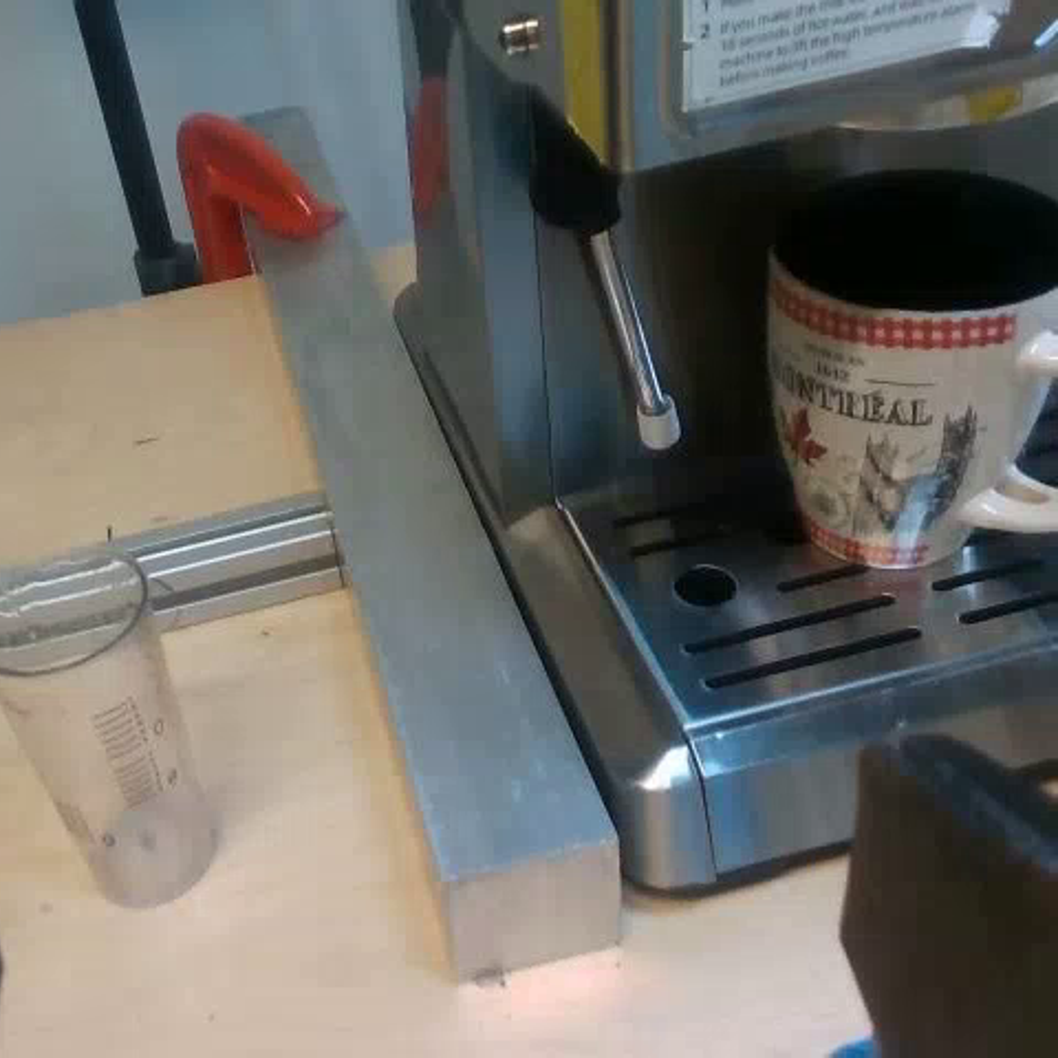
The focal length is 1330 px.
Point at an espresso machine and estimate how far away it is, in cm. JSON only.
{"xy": [532, 243], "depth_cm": 40.6}
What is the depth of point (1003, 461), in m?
0.379
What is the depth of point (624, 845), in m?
0.385
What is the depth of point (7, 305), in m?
1.163
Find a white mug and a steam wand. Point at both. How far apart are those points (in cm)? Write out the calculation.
White mug: pixel (893, 386), depth ≈ 35.8 cm
Steam wand: pixel (629, 331), depth ≈ 41.6 cm
Difference in the image plane ≈ 6.4 cm
Depth difference = 41.6 − 35.8 = 5.8 cm
Distance = √(difference in the image plane² + depth difference²) = √(6.4² + 5.8²) = 8.6 cm
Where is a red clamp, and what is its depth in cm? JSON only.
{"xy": [243, 188], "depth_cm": 66.9}
